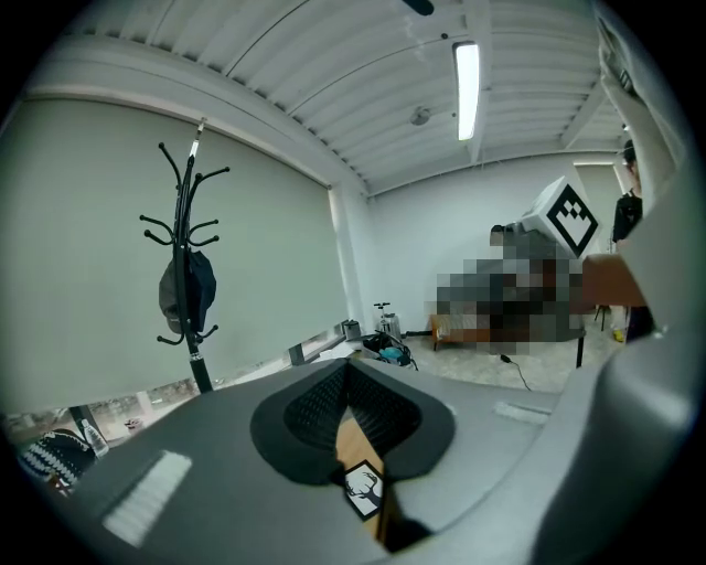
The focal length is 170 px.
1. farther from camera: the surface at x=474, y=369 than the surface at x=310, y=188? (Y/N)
N.
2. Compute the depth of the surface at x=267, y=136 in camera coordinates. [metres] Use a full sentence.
The depth at the surface at x=267, y=136 is 1.20 m.
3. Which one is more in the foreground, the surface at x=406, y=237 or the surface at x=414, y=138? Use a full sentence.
Between the surface at x=406, y=237 and the surface at x=414, y=138, the one that comes first in depth is the surface at x=414, y=138.
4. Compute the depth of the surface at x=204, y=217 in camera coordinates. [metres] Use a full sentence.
The camera is separated from the surface at x=204, y=217 by 0.87 m.
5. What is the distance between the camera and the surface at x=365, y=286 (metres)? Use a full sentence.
The image puts the surface at x=365, y=286 at a depth of 2.28 m.
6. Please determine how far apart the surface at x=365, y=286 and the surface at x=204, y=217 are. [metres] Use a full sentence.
The vector from the surface at x=365, y=286 to the surface at x=204, y=217 has a length of 1.92 m.
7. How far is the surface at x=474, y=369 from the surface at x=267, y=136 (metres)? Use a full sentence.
The estimated distance from the surface at x=267, y=136 to the surface at x=474, y=369 is 3.17 m.
